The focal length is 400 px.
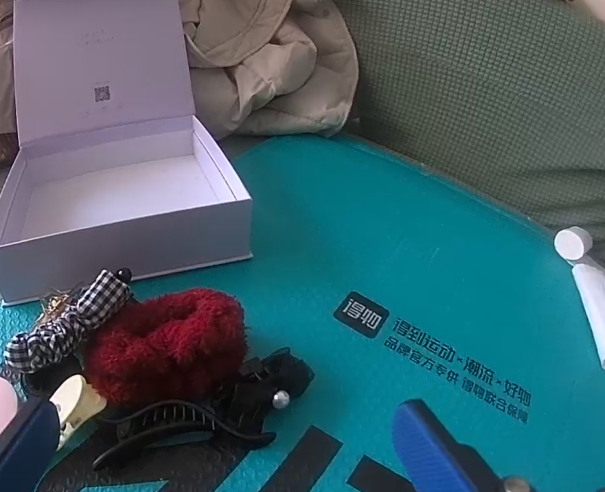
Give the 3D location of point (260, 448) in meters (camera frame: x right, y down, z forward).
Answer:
(-0.022, 0.125, 0.224)

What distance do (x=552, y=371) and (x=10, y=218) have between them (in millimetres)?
538

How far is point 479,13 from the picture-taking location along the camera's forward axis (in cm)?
46.1

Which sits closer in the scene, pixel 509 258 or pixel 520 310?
pixel 520 310

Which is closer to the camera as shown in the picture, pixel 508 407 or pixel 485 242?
pixel 508 407

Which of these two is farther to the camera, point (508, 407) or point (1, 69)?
point (1, 69)

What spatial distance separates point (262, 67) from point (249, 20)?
0.112 meters

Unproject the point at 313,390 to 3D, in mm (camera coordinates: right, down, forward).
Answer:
(10, 99, 263)

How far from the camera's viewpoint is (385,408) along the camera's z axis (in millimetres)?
260

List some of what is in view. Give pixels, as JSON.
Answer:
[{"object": "small white cap", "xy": [573, 242]}]

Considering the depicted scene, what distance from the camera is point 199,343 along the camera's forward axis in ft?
0.740

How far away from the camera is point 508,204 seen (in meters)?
0.580

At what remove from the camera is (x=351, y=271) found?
0.365 meters

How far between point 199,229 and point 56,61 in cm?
32.4

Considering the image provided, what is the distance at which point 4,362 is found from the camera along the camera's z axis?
0.226m

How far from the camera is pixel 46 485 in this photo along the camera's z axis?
0.557ft

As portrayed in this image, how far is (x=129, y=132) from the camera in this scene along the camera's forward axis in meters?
0.445

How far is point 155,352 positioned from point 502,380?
0.895 ft
